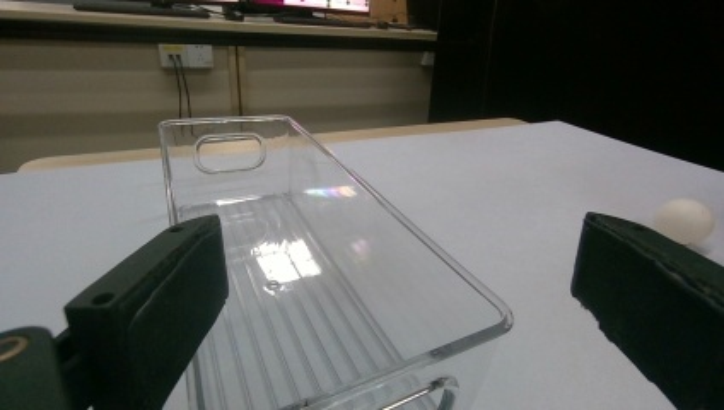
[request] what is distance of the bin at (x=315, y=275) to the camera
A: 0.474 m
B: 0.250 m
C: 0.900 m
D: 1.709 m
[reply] B: 0.250 m
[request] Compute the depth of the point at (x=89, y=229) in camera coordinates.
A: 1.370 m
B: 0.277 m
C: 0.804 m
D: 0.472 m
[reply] B: 0.277 m
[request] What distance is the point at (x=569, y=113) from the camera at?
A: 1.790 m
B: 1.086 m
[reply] B: 1.086 m
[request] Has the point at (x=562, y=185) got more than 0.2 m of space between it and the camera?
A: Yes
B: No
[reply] A: Yes
